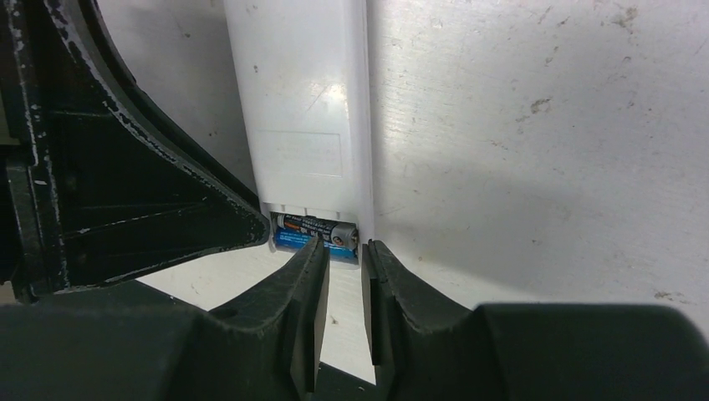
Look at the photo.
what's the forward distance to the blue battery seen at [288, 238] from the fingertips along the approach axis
0.016 metres
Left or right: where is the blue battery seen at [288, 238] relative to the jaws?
left
